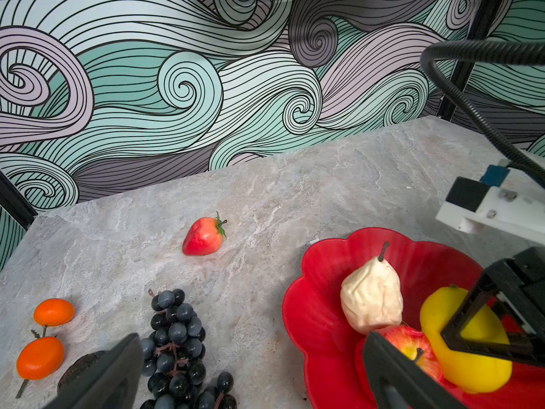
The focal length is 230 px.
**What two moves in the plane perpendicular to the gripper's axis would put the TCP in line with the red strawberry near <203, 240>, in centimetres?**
In the gripper's own frame, pointing the fingers straight at the red strawberry near <203, 240> calls for a shift of 7.9 centimetres left and 12.1 centimetres down.

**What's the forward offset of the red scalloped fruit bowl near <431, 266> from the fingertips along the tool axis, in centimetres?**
Roughly 17.2 centimetres ahead of the tips.

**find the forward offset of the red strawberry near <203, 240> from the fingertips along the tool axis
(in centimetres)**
About 24.5 centimetres along the axis.

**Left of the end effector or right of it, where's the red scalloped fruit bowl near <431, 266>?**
Pretty sure it's right.

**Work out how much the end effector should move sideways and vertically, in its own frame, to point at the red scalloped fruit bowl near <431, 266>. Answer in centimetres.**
Move the gripper 23.3 centimetres right and 11.0 centimetres down.

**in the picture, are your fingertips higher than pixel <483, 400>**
Yes.

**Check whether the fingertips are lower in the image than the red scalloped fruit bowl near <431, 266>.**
Yes.

